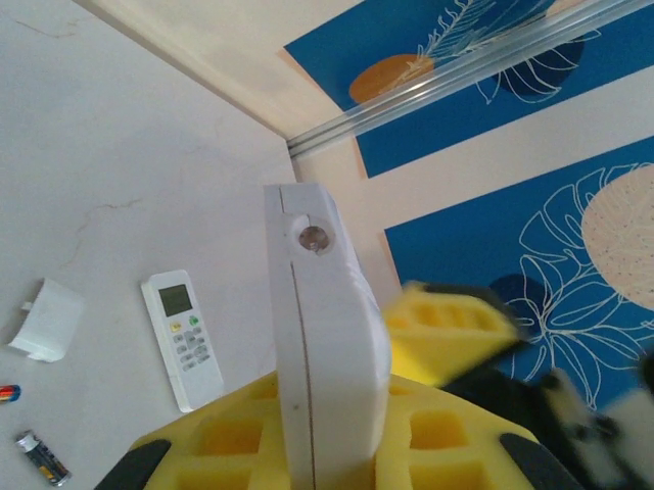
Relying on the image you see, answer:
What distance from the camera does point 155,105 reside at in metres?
0.48

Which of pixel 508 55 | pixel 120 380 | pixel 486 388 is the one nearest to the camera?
pixel 486 388

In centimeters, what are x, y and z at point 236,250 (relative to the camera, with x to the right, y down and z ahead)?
(-12.1, 0.8, 53.4)

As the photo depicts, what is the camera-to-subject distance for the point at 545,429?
16.1 centimetres

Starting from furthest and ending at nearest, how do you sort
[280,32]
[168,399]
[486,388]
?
[280,32] > [168,399] > [486,388]

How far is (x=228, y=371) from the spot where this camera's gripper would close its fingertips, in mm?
379

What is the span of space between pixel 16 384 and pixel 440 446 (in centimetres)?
29.4

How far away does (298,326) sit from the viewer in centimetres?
5.5

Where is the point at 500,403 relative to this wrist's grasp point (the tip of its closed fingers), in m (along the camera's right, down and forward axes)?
(0.071, 0.033, 0.075)

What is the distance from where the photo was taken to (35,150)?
32.0 cm

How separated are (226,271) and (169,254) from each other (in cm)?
9.2

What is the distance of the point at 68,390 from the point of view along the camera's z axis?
11.16 inches

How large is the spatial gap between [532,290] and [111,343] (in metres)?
0.64

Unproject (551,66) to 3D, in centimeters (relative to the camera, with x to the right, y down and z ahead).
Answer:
(39.9, -31.7, 70.8)

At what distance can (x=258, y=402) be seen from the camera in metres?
0.08

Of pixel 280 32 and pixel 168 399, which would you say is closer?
pixel 168 399

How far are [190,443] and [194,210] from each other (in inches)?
17.59

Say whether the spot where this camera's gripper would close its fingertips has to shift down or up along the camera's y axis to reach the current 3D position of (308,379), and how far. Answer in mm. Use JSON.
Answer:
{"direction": "up", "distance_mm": 17}

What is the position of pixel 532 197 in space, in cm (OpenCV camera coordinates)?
(36.1, -8.3, 70.3)

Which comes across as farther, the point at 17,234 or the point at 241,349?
the point at 241,349

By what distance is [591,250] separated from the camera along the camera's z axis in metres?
0.66

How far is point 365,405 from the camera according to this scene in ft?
0.18

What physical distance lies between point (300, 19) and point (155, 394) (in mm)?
494

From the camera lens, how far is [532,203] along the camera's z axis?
2.303 ft

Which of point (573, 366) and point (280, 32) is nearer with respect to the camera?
point (280, 32)

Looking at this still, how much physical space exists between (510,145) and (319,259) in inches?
29.93

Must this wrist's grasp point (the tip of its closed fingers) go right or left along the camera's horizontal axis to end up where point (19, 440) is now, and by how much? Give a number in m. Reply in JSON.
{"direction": "left", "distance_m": 0.193}
